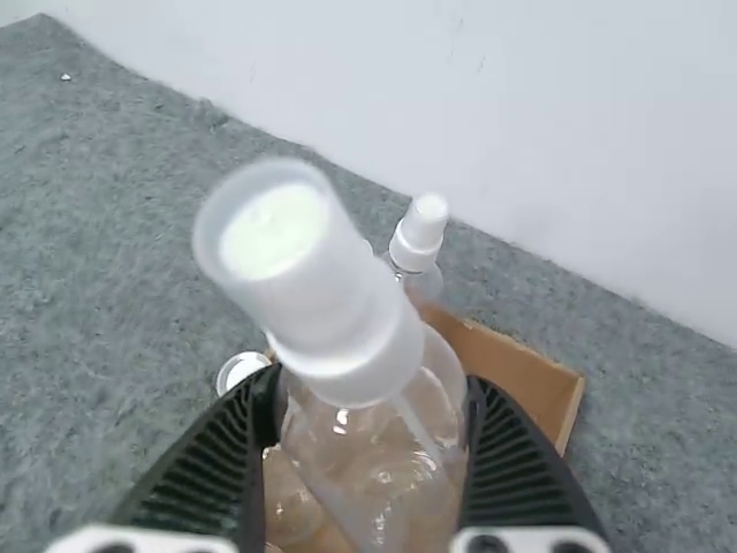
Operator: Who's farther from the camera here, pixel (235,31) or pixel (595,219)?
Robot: pixel (235,31)
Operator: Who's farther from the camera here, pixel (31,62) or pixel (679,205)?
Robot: pixel (31,62)
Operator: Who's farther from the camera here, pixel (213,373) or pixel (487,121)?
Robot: pixel (487,121)
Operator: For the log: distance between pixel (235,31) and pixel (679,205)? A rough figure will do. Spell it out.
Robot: forty-seven centimetres
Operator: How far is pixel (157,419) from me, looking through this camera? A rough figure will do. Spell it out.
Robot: thirty-five centimetres
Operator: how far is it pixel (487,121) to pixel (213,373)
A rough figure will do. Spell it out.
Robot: thirty-two centimetres
